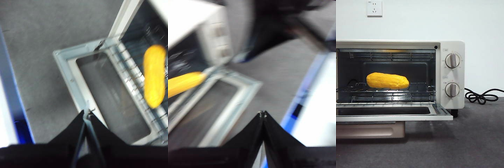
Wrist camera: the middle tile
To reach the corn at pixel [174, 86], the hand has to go left.
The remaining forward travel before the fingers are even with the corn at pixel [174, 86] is 25.7 centimeters.
